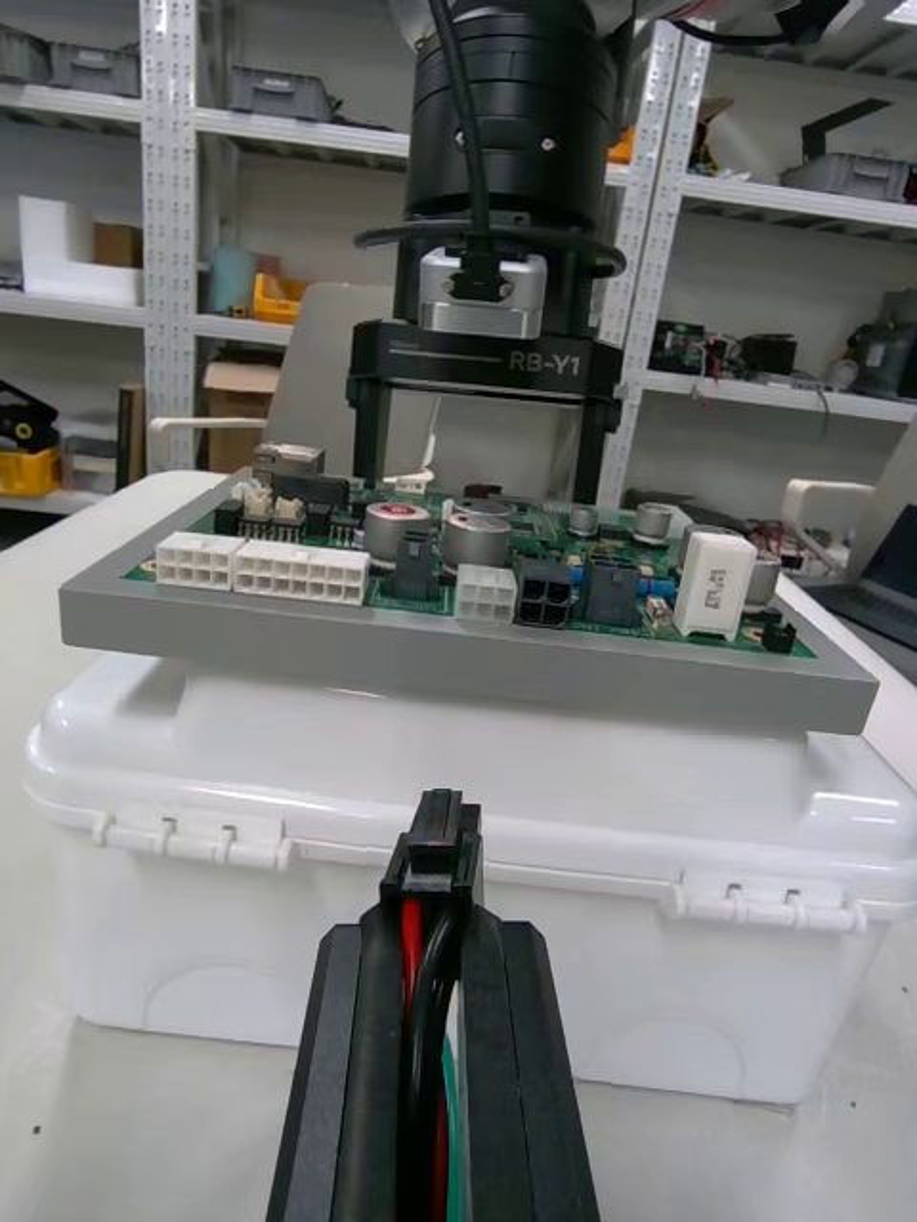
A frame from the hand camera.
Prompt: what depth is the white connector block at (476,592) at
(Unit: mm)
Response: Roughly 180mm

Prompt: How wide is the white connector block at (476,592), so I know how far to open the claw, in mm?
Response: Roughly 15mm

